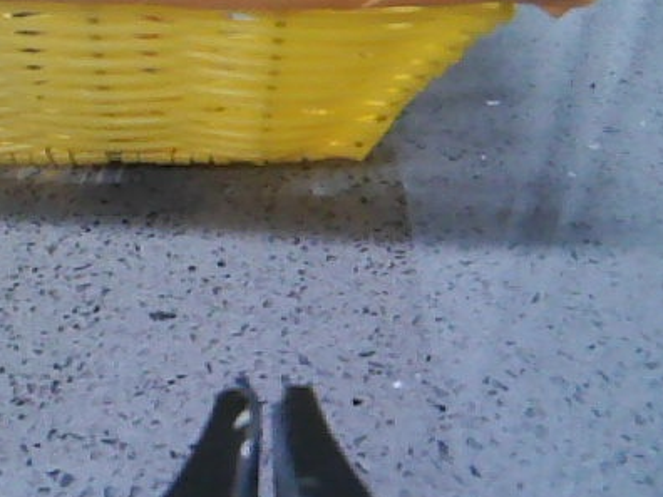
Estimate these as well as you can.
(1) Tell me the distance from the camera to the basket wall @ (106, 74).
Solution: That's 18.4 cm.
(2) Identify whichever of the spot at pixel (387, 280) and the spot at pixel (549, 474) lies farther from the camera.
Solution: The spot at pixel (387, 280) is further away.
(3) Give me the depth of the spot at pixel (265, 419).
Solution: Maybe 10.2 cm.
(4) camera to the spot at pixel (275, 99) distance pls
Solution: Approximately 19.5 cm.
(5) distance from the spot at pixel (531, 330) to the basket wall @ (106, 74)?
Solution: I get 11.5 cm.
